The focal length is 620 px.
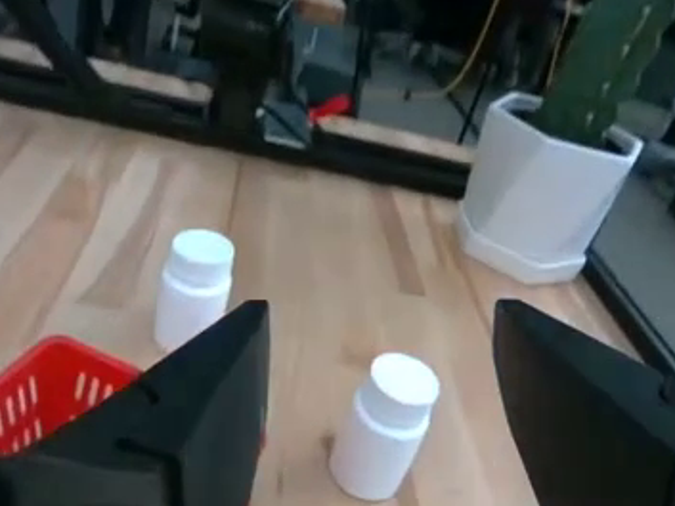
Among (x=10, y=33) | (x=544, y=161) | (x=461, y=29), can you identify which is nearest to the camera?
(x=544, y=161)

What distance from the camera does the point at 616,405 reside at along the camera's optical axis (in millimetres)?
71

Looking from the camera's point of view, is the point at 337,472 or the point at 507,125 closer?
the point at 337,472

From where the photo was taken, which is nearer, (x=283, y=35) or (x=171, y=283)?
(x=171, y=283)

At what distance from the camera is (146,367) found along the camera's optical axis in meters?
0.37

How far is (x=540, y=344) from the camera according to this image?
8.9cm

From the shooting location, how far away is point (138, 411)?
6.6cm

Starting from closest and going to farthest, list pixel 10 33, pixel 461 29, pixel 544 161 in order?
pixel 544 161
pixel 10 33
pixel 461 29

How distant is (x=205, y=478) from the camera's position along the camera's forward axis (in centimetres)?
6.8

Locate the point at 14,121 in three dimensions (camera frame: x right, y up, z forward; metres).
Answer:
(-0.304, 0.124, 0.577)

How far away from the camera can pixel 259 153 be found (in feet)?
2.15

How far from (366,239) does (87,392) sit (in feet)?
1.05

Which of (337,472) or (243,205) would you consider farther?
(243,205)

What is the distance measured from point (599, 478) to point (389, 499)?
11.05 inches

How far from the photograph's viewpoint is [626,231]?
3.07 metres

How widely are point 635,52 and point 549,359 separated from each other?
49.6cm

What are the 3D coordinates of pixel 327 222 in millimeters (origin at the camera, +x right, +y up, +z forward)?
(-9, 29, 574)

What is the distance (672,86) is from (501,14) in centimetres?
128.6

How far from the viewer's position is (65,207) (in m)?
0.48

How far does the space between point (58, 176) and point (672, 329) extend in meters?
2.40

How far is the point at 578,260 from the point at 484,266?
0.303ft

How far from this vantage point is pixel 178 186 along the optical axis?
0.56m

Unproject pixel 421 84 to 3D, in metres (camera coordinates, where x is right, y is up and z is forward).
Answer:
(0.509, 1.023, 3.736)
